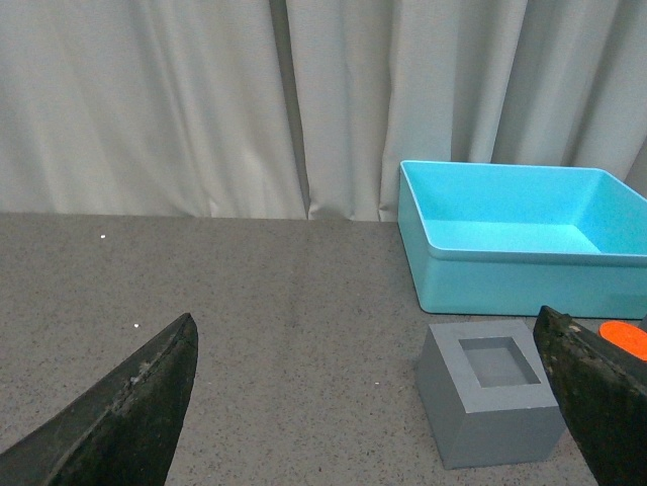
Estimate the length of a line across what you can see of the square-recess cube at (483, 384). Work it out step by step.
Actual size: about 11.9 cm
Edges: (463, 323), (510, 462)
Apparent size = sqrt((510 - 463)^2 + (462 - 323)^2) = 147 px
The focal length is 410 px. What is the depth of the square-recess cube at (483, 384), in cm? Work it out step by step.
Depth = focal length * actual size / apparent size = 410 * 11.9 / 147 = 33.2 cm
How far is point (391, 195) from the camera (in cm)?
65.3
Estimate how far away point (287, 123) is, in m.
0.582
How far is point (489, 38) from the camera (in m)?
0.527
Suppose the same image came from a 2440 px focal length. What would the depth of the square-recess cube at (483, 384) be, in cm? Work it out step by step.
Depth = focal length * actual size / apparent size = 2440 * 11.9 / 147 = 197.5 cm
